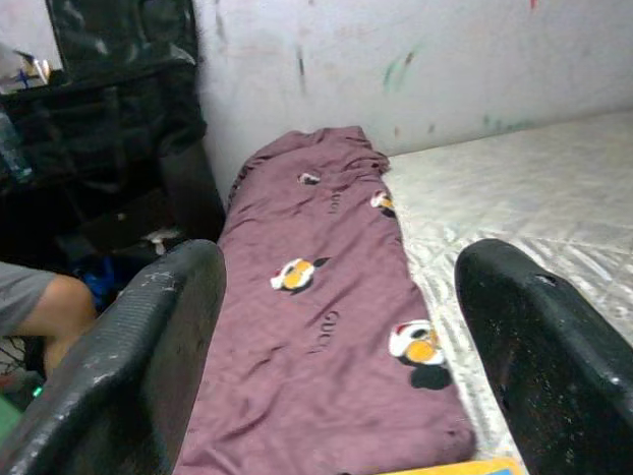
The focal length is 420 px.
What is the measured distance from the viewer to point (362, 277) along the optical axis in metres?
0.764

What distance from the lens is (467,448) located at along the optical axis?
444mm

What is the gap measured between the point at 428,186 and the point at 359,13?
582 mm

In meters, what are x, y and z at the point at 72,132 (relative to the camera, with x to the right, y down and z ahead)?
(-0.601, -0.258, 1.023)

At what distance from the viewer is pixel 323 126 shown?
55.29 inches

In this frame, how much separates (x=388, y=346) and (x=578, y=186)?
661 mm

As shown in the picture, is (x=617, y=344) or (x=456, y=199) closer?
(x=617, y=344)

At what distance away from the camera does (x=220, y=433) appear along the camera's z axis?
538mm

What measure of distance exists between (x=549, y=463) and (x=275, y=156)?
1319 mm

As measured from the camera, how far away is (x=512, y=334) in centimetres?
7.7

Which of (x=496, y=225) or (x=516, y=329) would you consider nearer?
(x=516, y=329)

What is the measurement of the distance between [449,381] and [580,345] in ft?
1.717

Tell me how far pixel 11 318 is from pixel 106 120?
48.9 centimetres

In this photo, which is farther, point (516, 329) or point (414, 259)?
point (414, 259)

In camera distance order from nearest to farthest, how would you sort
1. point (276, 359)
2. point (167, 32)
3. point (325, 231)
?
point (276, 359) < point (325, 231) < point (167, 32)

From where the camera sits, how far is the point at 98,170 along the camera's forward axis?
1.056 m

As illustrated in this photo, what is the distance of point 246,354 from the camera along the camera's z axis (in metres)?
0.670

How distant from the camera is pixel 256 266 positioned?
90.2 centimetres

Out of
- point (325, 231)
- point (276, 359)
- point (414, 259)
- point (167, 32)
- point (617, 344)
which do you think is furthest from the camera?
point (167, 32)

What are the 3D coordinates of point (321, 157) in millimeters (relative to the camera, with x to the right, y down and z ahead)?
(13, -246, 1275)

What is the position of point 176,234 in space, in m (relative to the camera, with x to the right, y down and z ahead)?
(-0.403, -0.009, 1.198)

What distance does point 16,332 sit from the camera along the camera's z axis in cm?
84.7

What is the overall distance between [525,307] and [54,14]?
159.5cm
